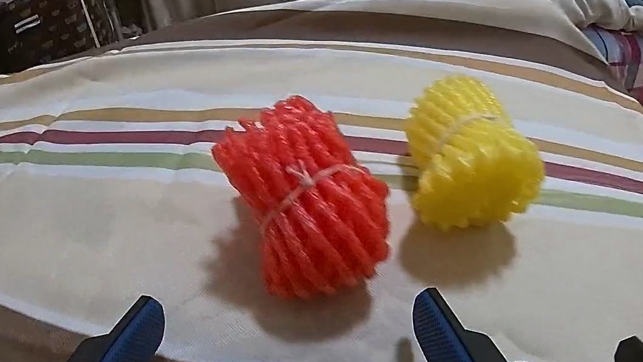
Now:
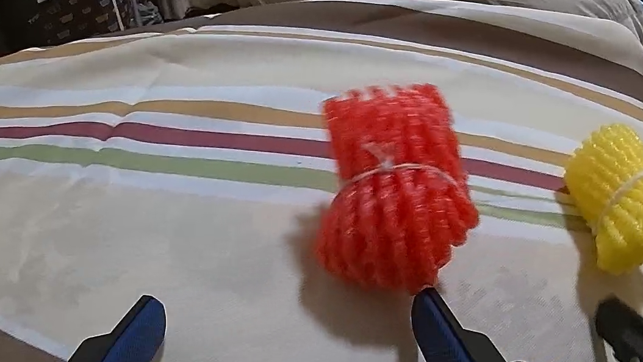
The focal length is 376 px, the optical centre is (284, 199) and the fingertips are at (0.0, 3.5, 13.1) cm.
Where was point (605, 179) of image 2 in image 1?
[429, 128]
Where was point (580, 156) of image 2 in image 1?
[411, 110]
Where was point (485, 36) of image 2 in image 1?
[375, 24]
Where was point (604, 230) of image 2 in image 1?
[431, 171]
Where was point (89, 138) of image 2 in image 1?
[23, 144]
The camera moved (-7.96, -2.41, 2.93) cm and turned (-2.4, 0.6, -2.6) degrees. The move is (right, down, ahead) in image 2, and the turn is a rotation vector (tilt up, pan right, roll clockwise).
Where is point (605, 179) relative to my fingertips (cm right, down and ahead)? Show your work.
Match in image 1: (429, 128)
Lens distortion: too large to triangulate
Estimated depth ≈ 12.0 cm
Right of the camera ≈ 14.2 cm
Down from the camera ≈ -0.9 cm
Offset = (right, down, depth) - fingertips = (14.2, -0.9, 12.0) - (0.0, 3.5, 13.1) = (14.2, -4.4, -1.1) cm
Between the fingers? no
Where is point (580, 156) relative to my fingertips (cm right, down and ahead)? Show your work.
Match in image 1: (411, 110)
Lens distortion: too large to triangulate
Estimated depth ≈ 13.7 cm
Right of the camera ≈ 14.2 cm
Down from the camera ≈ -2.1 cm
Offset = (right, down, depth) - fingertips = (14.2, -2.1, 13.7) - (0.0, 3.5, 13.1) = (14.2, -5.6, 0.6) cm
Between the fingers? no
